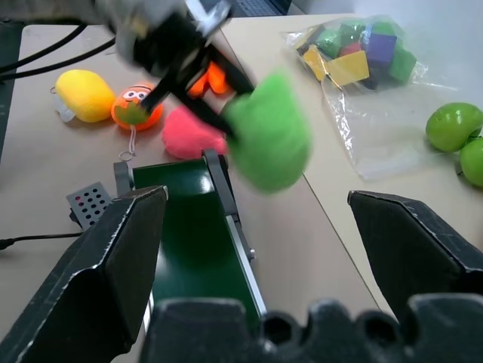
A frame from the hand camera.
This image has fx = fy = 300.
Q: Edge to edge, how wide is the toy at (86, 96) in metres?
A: About 0.079 m
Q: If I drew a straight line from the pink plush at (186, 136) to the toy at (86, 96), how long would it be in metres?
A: About 0.159 m
